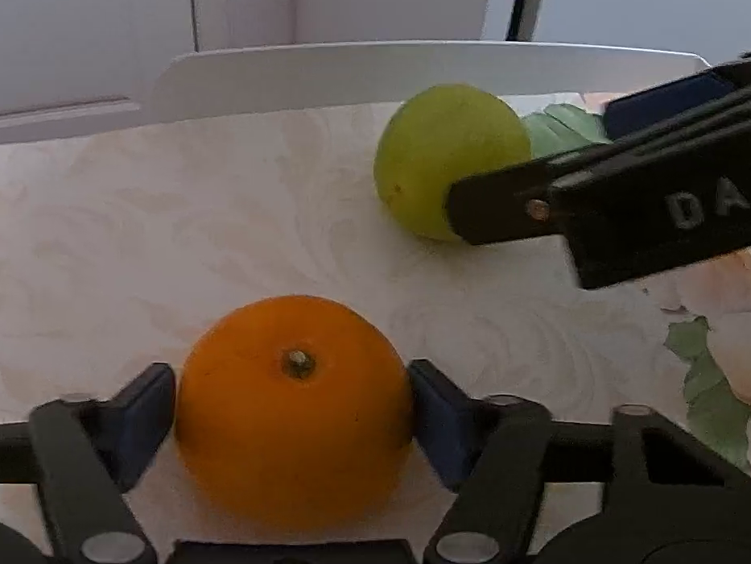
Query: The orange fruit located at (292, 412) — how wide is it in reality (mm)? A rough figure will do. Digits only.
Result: 52
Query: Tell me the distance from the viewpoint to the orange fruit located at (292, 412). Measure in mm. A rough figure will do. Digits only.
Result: 117
